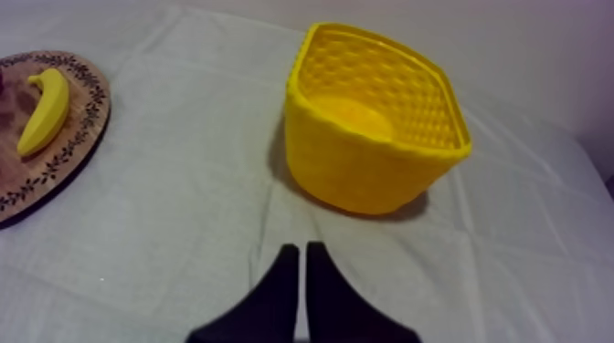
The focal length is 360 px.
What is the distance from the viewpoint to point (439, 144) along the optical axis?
0.371 metres

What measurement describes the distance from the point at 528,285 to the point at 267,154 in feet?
1.120

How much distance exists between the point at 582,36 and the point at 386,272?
26.45 inches

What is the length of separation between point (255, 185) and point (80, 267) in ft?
0.600

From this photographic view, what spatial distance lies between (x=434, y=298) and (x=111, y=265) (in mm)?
288

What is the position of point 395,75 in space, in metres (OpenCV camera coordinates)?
(0.102, -0.128, 0.445)

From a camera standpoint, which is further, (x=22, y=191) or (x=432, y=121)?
(x=432, y=121)

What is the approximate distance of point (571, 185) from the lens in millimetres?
547

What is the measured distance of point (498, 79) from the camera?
0.649m

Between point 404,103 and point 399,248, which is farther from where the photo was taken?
point 404,103

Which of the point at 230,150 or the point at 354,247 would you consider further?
the point at 230,150

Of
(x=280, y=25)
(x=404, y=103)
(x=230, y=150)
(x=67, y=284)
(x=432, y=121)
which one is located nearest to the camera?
(x=67, y=284)

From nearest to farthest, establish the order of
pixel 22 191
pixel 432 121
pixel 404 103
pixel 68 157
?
pixel 22 191 → pixel 68 157 → pixel 432 121 → pixel 404 103

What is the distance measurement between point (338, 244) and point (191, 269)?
13.5 centimetres

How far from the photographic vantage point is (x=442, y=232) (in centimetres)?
37.2

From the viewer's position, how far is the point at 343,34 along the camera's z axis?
1.351ft

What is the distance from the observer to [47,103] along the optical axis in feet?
0.951

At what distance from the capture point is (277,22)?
0.597 metres

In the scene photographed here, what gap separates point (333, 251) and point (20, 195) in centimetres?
30.2

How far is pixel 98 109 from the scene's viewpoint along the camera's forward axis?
33.7cm

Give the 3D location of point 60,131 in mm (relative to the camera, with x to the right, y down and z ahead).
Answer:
(-272, -43, 303)

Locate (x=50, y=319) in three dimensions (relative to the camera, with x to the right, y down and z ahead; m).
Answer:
(-0.201, 0.111, 0.195)

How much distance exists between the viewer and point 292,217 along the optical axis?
1.088ft
